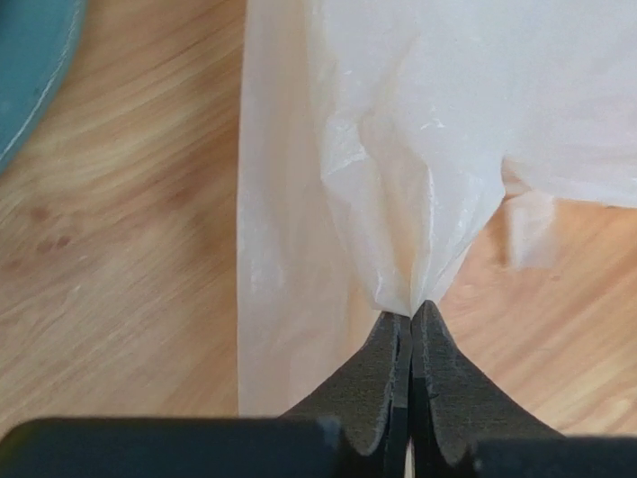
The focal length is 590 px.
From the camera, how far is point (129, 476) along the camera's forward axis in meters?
0.03

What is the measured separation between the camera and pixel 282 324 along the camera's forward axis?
21.5 centimetres

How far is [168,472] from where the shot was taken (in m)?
0.03

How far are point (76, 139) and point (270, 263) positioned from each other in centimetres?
7.5

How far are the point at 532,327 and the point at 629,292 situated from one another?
0.172 feet

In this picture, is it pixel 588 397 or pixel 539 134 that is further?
pixel 588 397

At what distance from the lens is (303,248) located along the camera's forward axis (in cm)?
20.6

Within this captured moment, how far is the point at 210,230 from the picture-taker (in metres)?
0.22

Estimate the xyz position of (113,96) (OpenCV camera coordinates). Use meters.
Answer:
(-0.067, -0.047, 0.208)

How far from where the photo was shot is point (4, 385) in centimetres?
20.8

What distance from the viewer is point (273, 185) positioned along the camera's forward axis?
210mm

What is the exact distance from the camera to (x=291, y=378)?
21.6cm

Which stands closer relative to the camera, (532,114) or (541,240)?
(532,114)

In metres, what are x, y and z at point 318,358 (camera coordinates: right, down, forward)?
(0.001, 0.043, 0.211)

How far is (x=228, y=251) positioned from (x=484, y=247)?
0.332 ft

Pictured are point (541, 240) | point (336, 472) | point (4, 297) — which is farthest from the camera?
point (541, 240)

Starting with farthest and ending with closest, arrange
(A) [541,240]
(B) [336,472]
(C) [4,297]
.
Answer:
(A) [541,240]
(C) [4,297]
(B) [336,472]

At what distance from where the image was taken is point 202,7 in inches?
8.33

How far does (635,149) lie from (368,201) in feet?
0.45

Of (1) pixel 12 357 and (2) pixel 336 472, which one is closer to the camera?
(2) pixel 336 472

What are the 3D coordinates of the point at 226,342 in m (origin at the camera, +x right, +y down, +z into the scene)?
(-0.032, 0.037, 0.219)

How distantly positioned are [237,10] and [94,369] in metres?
0.13
